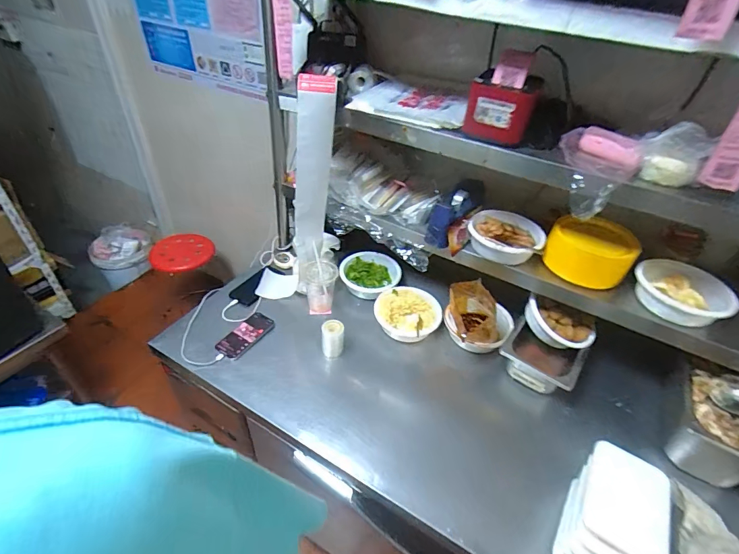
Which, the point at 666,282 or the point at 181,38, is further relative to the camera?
the point at 181,38

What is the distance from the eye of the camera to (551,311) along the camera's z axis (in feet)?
3.082

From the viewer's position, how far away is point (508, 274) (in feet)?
2.962

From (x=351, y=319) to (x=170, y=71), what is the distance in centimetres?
120.5

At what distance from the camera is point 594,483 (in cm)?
64.0

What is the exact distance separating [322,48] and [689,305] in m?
1.081

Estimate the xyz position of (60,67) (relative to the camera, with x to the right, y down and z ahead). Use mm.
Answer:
(-1385, -938, 1756)

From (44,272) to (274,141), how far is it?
1.522 meters

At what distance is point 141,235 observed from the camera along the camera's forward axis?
2285 millimetres

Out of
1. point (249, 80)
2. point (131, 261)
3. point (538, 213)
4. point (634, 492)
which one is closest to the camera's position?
point (634, 492)

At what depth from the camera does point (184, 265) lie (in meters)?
1.698

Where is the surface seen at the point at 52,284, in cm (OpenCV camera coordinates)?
(-149.1, 3.6, 185.2)

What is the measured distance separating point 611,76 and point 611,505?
2.599 ft

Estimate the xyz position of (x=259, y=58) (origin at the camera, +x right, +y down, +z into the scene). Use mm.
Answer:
(-348, -688, 1233)

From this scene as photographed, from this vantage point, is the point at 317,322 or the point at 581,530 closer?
the point at 581,530

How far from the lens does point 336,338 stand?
2.980ft

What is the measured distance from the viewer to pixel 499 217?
3.119 ft

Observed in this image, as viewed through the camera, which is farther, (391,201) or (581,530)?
(391,201)

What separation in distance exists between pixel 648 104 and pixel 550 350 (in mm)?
574

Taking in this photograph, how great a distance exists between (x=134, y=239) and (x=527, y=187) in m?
2.080

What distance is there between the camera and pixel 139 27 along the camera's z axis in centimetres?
140.6

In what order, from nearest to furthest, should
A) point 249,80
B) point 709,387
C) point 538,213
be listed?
point 709,387 < point 538,213 < point 249,80

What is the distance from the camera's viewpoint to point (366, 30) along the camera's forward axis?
1030 mm
